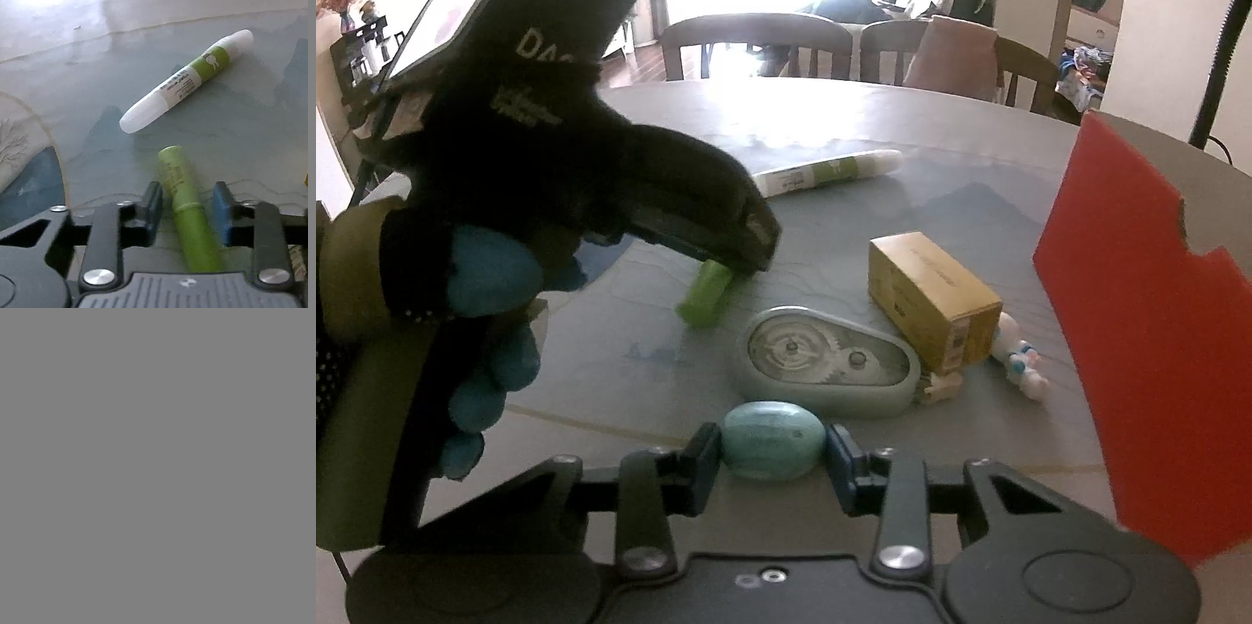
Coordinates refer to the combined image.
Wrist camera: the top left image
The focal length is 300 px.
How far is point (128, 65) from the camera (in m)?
0.238
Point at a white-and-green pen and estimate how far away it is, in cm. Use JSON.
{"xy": [187, 81], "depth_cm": 20.7}
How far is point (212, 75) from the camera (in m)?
0.221
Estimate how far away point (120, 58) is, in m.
0.243
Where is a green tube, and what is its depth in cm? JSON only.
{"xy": [188, 211], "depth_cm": 14.2}
